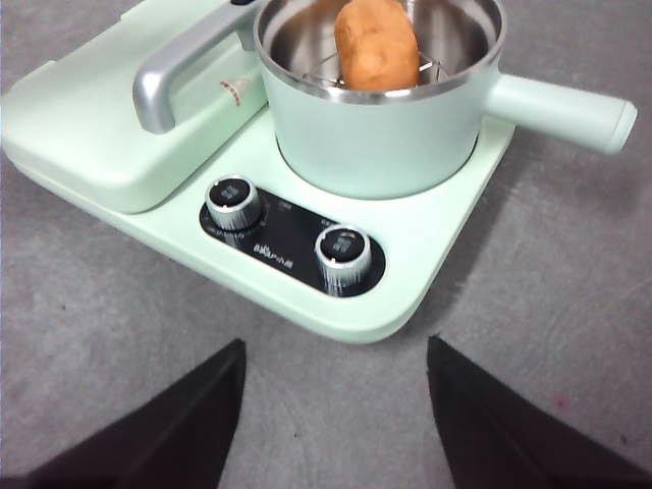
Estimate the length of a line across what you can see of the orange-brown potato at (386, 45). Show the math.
Actual size ~ 5.3 cm
Endpoints: (336, 45), (417, 45)
Apparent size = 417 - 336 = 81 px
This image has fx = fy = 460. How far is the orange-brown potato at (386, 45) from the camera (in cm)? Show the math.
Distance from the camera = focal length * actual size / apparent size = 460 * 5.3 / 81 = 30.1 cm
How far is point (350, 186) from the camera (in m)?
0.312
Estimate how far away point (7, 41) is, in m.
0.593
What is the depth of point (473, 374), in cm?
9.8
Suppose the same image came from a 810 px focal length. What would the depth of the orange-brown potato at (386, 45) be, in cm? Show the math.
Distance from the camera = focal length * actual size / apparent size = 810 * 5.3 / 81 = 53.0 cm
